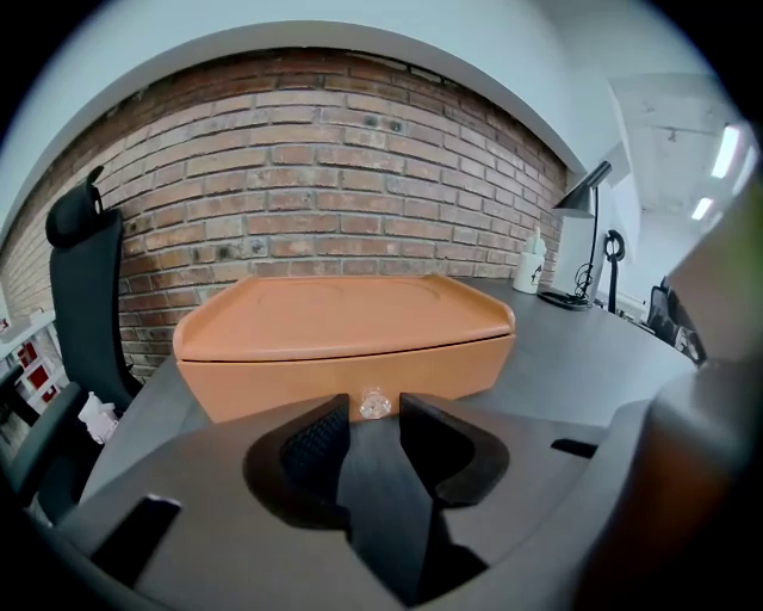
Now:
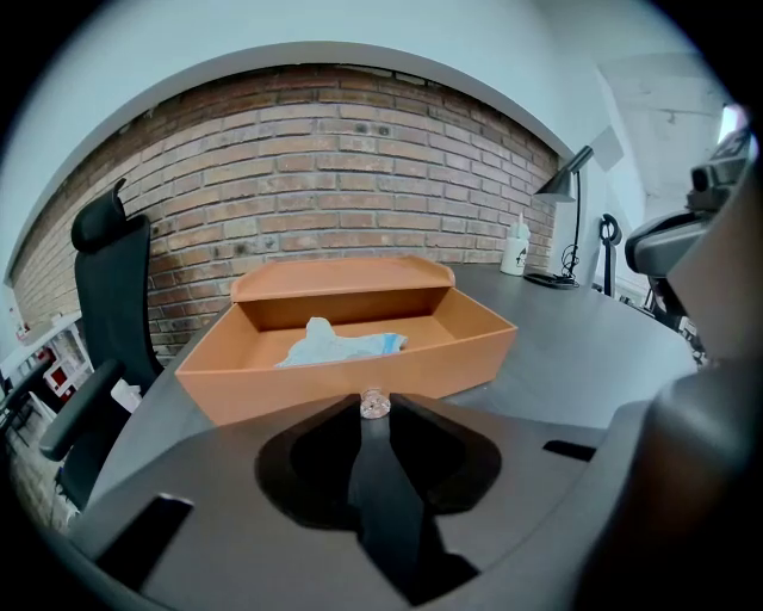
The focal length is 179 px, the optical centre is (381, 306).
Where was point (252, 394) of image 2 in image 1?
moved
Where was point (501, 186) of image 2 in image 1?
[514, 197]
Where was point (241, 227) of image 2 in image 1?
[225, 227]
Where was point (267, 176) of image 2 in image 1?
[258, 168]
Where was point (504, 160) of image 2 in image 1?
[518, 170]
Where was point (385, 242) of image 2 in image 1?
[391, 252]
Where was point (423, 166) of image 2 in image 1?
[436, 169]
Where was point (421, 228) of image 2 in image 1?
[431, 238]
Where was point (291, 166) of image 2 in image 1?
[287, 158]
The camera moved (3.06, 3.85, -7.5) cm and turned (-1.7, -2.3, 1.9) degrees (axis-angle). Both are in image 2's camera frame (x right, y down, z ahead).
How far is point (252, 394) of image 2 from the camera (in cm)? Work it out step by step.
Same point in image 1: it moved, so can't triangulate
Depth by eye ≈ 10.6 cm
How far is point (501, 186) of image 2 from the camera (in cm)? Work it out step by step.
Same point in image 1: (514, 197)
Lens distortion: too large to triangulate
Depth by eye ≈ 62.1 cm
